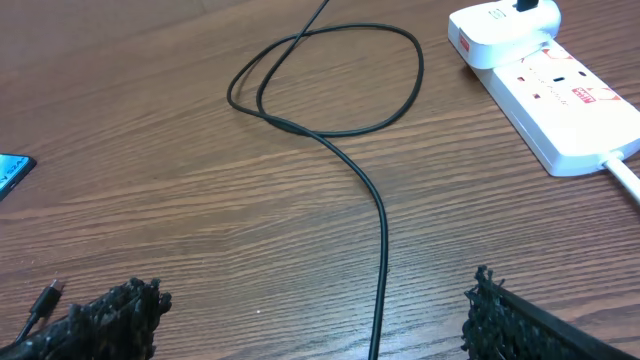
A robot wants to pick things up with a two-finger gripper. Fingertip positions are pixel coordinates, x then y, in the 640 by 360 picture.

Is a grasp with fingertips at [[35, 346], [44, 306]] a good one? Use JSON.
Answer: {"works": false, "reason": "finger_hits_object"}

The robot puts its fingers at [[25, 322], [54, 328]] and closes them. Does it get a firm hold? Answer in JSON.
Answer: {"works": true}

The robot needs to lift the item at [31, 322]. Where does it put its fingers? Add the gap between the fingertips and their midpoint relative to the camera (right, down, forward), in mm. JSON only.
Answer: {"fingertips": [[23, 341], [70, 280]], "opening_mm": 47, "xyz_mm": [-211, 103, 253]}

